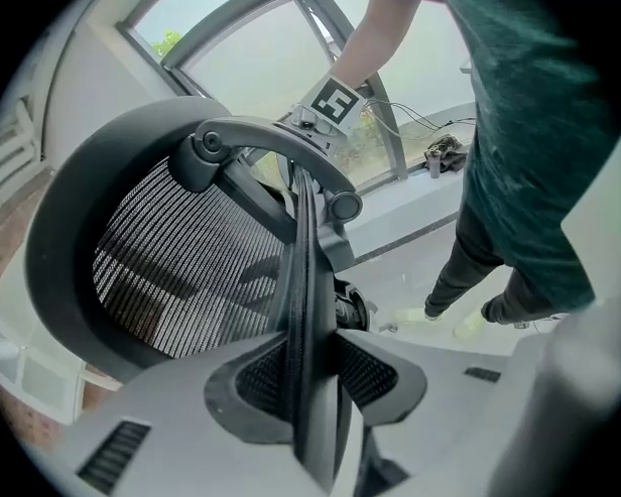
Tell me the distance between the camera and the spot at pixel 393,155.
85.8 cm.

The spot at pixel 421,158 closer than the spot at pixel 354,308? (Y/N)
N

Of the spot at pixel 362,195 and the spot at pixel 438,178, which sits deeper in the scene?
The spot at pixel 362,195 lies farther out.

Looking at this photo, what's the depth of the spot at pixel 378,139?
I'd estimate 87.3 cm.

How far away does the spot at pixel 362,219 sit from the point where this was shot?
Roughly 102.4 cm.

